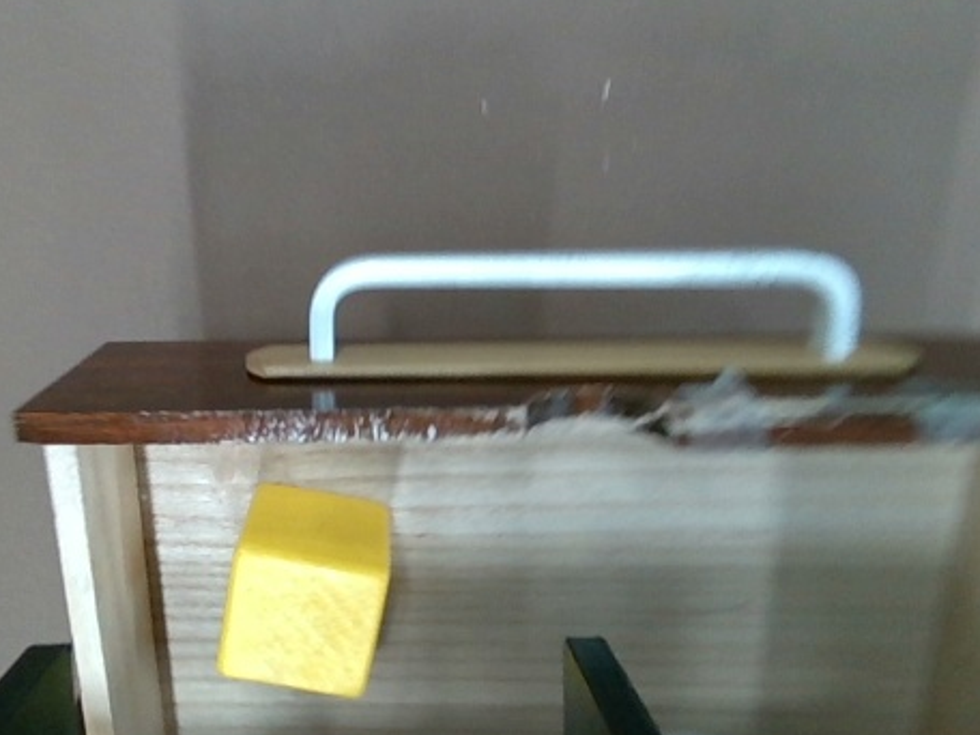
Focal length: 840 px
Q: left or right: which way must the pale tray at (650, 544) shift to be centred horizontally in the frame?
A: left
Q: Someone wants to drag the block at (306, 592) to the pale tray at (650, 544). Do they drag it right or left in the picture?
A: right
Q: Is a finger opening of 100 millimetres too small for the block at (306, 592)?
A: no
